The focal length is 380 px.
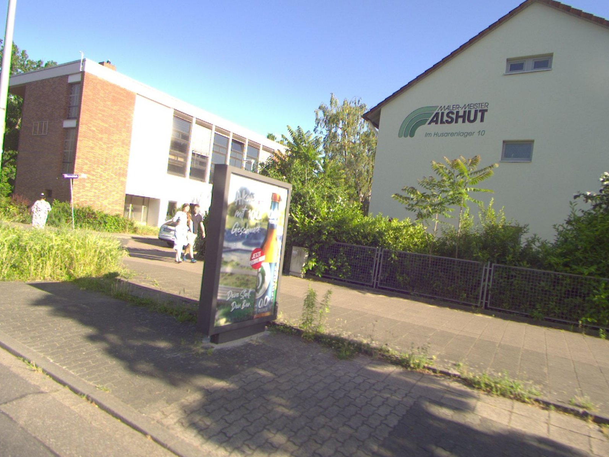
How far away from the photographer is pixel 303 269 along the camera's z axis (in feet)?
32.9

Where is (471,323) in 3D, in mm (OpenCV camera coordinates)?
(2989, 1642, 6551)

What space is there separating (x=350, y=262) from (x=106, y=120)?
2332 centimetres

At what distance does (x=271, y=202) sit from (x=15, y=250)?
5.84 m

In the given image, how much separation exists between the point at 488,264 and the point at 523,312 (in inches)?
43.7

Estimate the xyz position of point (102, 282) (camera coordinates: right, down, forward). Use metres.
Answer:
(-3.52, 0.92, 6.69)

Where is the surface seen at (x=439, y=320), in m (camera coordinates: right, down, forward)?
(2.43, 1.58, 6.62)

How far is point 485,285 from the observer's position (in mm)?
7845

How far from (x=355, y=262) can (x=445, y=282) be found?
231 centimetres

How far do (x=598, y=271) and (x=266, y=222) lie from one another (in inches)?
257

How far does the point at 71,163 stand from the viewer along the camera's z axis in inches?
982

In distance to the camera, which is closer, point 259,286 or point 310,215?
point 259,286

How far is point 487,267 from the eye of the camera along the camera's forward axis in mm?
7903

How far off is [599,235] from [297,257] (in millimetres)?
6685

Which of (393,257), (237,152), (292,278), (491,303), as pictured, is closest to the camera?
(491,303)

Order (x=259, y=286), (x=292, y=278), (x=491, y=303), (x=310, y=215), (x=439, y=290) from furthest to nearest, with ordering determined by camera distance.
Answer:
(x=310, y=215), (x=292, y=278), (x=439, y=290), (x=491, y=303), (x=259, y=286)

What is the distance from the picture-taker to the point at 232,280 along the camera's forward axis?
176 inches

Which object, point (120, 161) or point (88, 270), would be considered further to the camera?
point (120, 161)

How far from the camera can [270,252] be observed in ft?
16.5

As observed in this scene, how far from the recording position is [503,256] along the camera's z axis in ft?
26.1

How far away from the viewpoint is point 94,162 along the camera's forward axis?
2580cm

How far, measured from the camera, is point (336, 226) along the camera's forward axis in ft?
33.6
